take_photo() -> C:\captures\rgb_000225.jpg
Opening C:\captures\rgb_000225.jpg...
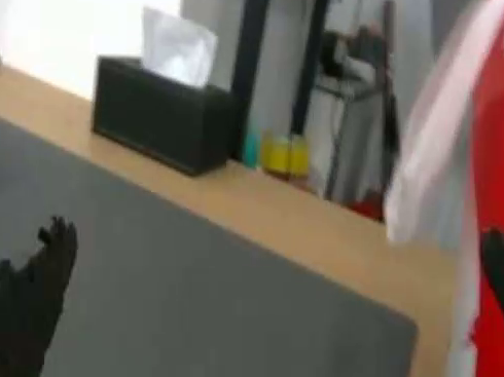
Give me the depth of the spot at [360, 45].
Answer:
2.47 metres
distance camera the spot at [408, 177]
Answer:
0.28 metres
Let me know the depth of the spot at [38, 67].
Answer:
1.03 metres
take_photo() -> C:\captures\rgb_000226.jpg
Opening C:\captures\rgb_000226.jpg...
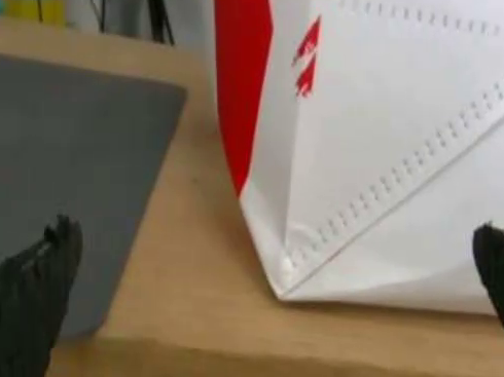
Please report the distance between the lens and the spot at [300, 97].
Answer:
0.20 metres
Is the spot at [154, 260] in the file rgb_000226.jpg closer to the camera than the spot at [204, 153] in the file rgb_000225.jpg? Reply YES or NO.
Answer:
YES
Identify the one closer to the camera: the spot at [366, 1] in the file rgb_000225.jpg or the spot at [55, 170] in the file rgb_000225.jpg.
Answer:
the spot at [55, 170] in the file rgb_000225.jpg
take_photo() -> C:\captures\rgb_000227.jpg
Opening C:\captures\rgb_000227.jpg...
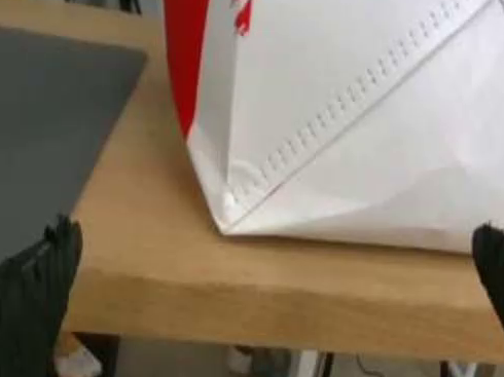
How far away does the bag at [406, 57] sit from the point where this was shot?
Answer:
0.21 metres
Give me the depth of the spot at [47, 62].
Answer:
0.43 metres
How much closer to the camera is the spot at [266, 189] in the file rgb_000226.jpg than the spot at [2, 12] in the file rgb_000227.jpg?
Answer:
0.39 metres
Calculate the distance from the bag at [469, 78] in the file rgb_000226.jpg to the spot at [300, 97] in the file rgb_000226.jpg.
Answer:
0.06 metres
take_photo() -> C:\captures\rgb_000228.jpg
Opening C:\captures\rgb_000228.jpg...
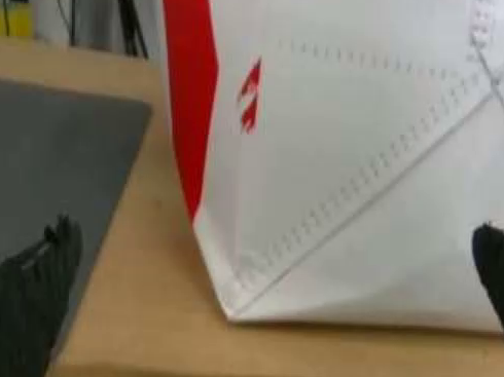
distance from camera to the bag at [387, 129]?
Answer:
0.21 metres
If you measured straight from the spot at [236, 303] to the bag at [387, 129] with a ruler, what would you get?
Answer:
0.09 metres
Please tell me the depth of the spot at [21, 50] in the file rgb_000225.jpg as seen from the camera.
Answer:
1.04 metres
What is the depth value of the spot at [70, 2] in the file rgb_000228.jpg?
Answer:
1.80 metres
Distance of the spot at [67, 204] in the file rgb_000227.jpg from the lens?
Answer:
0.22 metres
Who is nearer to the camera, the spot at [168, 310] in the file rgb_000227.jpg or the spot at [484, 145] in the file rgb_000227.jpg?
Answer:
the spot at [168, 310] in the file rgb_000227.jpg
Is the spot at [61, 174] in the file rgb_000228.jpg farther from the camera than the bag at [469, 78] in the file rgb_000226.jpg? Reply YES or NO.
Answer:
YES
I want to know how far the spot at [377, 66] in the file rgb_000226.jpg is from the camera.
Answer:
0.19 metres
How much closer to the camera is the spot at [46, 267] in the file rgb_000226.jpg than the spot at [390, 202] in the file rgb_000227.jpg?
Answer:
0.11 metres
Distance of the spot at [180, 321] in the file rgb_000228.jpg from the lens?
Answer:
0.22 metres
